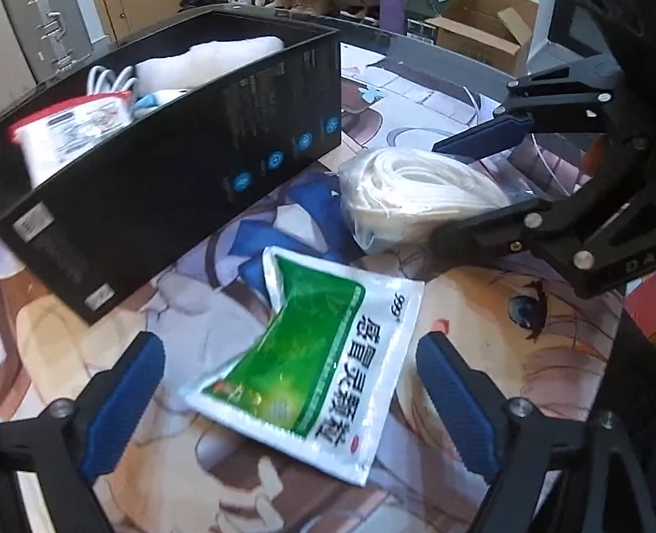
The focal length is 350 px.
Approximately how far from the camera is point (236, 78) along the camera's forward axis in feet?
0.40

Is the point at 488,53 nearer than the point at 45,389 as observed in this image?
No

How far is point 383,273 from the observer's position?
155 mm

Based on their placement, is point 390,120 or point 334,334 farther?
point 390,120

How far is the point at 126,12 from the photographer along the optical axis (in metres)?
1.53

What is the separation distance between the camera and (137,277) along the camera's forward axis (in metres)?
0.14

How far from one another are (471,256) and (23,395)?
0.742 feet

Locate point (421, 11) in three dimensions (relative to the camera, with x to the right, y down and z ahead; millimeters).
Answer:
(399, -977, 1060)

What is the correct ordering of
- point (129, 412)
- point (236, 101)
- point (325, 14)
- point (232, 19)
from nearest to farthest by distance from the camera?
point (129, 412) < point (236, 101) < point (232, 19) < point (325, 14)

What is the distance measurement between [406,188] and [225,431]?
0.12 meters

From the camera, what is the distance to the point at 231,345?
0.14 meters

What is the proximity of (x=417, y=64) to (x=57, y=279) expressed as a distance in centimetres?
33.0

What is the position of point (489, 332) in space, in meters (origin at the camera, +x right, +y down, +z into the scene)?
(0.070, 0.029, 0.138)

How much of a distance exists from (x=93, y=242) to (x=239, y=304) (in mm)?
67

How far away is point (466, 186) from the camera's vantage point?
0.514 feet

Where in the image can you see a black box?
[180, 156]

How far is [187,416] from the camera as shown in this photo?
118 mm

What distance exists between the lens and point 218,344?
0.14 m
